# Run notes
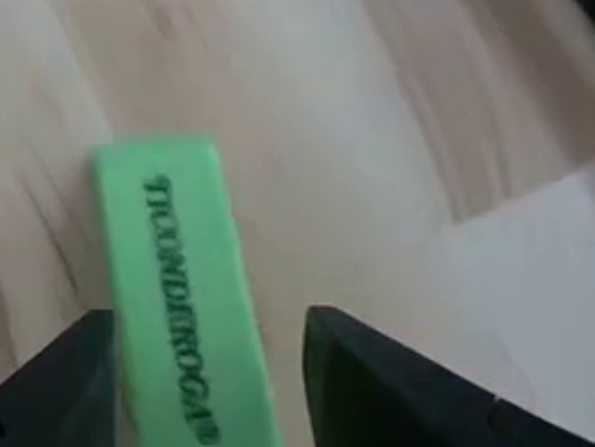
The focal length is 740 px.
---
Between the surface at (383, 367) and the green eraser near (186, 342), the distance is 0.040 m.
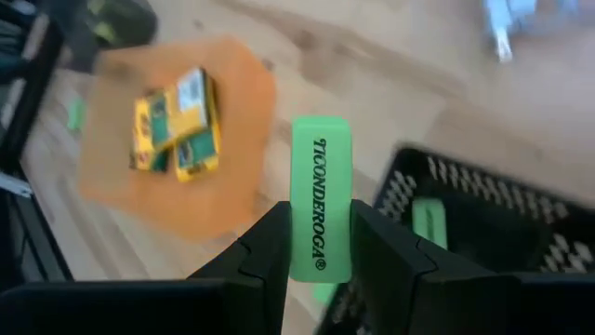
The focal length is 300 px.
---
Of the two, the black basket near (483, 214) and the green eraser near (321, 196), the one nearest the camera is the green eraser.
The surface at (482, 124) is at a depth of 0.219 m.
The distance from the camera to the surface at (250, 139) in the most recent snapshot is 0.329 m.
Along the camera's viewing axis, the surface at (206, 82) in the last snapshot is 0.346 m out.
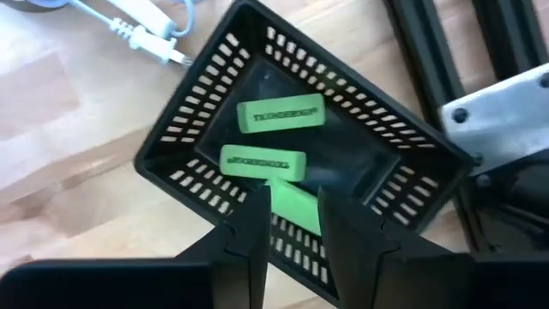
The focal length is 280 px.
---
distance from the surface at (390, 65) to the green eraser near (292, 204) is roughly 0.118 m
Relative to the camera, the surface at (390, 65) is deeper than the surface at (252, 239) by 0.129 m.
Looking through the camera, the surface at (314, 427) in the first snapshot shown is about 0.102 m away.
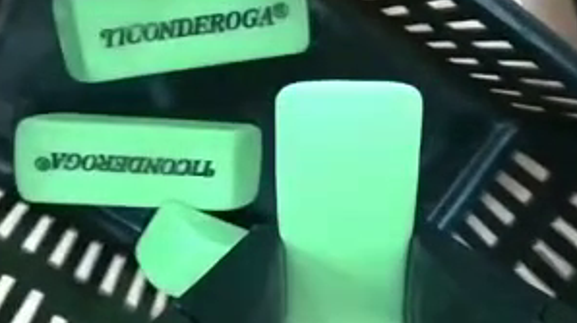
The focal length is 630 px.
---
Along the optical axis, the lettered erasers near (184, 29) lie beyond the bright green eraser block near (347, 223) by 0.046 m.
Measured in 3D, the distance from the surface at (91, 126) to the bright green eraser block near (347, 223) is 0.079 m.
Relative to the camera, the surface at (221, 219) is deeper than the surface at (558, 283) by 0.030 m.
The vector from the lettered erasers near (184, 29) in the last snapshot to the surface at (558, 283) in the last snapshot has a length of 0.101 m.
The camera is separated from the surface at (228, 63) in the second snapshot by 0.325 m.
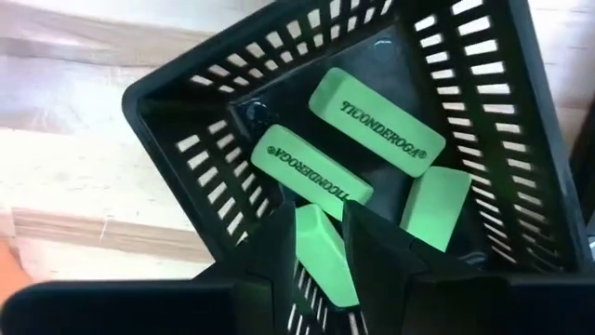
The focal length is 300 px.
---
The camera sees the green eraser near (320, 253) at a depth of 0.142 m.
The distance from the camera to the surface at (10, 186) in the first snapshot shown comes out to 0.127 m.
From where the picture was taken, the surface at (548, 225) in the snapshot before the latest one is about 0.147 m away.
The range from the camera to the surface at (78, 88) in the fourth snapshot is 0.158 m.
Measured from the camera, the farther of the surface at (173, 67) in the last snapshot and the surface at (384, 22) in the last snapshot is the surface at (384, 22) in the last snapshot.
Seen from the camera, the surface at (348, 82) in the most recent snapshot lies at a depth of 0.124 m.
